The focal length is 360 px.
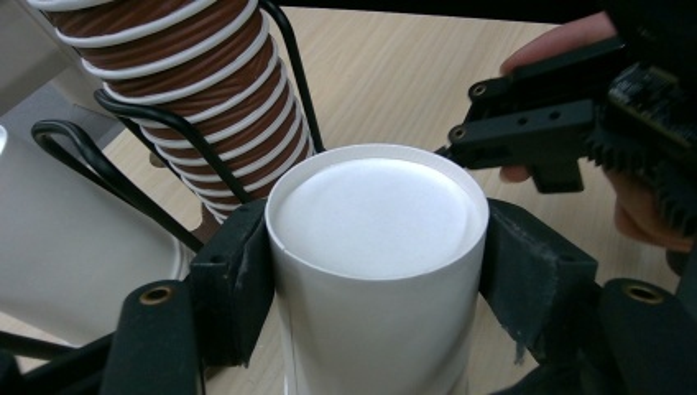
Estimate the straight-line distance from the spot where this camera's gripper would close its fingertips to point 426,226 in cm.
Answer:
3.1

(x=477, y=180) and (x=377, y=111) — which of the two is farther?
(x=377, y=111)

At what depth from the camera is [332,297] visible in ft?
0.246

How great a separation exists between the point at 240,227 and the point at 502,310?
0.064 metres

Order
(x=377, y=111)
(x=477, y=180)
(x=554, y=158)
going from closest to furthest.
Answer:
(x=554, y=158) < (x=477, y=180) < (x=377, y=111)

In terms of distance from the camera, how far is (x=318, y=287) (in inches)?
2.99

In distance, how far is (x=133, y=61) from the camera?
14.3 centimetres

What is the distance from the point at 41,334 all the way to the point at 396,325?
29.2cm

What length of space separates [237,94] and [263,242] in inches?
4.16

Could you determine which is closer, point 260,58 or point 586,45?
point 586,45

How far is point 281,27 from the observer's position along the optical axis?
0.193 meters

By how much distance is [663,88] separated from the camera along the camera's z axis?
0.098 metres

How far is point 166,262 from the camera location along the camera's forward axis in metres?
0.183

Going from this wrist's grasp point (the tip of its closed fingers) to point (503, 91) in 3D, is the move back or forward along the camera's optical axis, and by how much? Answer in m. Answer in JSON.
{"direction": "forward", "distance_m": 0.028}

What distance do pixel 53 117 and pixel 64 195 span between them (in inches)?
78.07

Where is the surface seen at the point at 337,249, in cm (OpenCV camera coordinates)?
(-0.2, 1.2, 8.1)

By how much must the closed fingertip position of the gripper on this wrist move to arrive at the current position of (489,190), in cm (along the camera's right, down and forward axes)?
(8.7, -1.3, 13.1)

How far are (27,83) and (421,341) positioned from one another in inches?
61.38

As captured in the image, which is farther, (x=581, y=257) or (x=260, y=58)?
(x=260, y=58)

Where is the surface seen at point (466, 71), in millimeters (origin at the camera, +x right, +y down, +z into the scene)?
(107, -114, 321)

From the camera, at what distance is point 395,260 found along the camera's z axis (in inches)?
3.04

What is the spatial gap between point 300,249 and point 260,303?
0.016 metres

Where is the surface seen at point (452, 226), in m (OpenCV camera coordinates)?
(0.025, 0.007, 0.084)

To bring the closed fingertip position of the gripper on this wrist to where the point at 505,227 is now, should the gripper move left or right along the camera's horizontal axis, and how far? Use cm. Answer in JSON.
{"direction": "right", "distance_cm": 2.7}

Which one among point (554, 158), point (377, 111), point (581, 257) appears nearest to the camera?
point (581, 257)

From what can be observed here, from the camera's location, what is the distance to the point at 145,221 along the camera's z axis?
182 mm

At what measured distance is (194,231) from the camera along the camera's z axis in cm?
26.0
